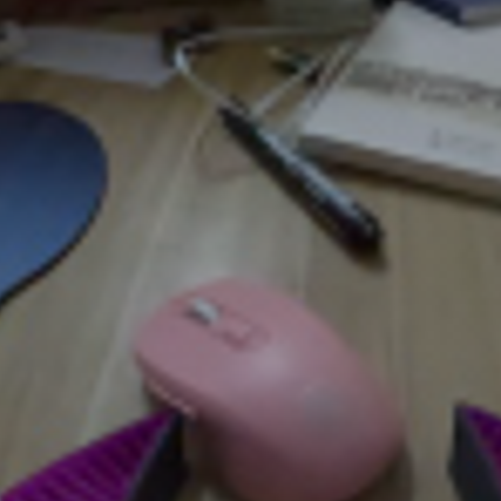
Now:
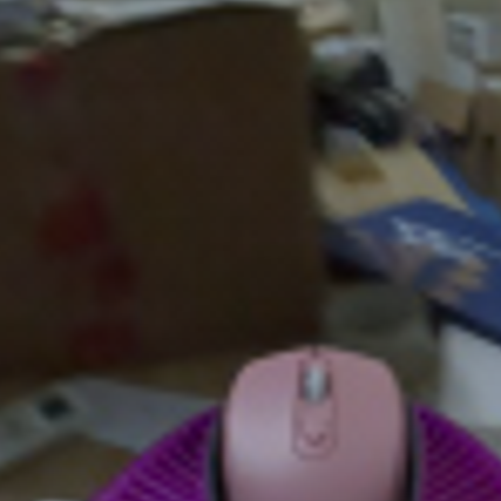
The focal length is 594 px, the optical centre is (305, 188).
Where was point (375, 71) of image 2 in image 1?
out of view
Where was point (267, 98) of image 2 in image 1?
out of view
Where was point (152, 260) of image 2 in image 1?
out of view
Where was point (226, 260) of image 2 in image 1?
out of view
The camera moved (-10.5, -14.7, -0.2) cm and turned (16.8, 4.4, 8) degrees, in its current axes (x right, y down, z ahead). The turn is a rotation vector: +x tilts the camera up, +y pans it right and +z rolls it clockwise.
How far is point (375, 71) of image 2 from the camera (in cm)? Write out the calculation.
In image 1: out of view, so can't triangulate
Depth by eye: about 125.9 cm
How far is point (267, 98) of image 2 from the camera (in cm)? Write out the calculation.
In image 1: out of view, so can't triangulate
Depth by eye: about 47.7 cm
